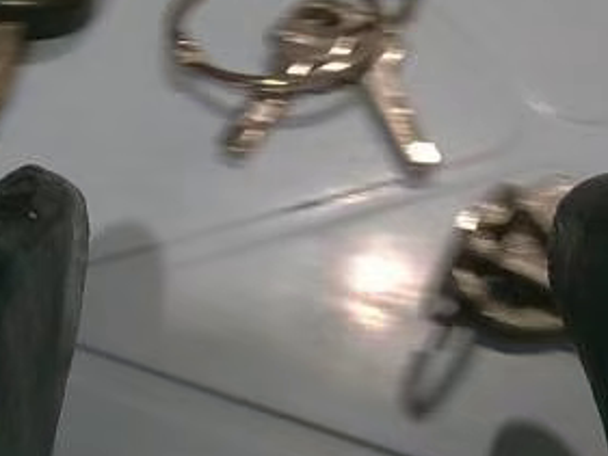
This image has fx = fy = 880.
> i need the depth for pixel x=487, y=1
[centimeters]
About 17.1 cm.
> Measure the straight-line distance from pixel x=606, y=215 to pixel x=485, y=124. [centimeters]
Roughly 5.2 cm in a straight line.
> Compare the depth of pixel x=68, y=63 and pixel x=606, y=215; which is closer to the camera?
Pixel x=606, y=215 sits closer.
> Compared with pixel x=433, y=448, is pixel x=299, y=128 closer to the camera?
No.
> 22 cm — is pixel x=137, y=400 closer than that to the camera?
Yes.
